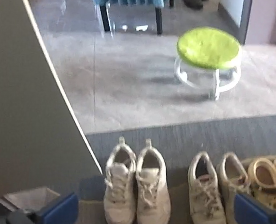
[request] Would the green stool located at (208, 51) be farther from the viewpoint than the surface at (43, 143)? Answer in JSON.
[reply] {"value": true}
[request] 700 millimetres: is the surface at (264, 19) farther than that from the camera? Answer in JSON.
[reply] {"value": true}
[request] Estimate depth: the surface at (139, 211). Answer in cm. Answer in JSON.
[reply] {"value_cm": 76}
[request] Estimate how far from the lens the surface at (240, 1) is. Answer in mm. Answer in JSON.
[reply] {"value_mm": 1251}
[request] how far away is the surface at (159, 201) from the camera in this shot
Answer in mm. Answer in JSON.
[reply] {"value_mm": 774}
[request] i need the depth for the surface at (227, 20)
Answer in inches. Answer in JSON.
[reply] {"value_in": 59}
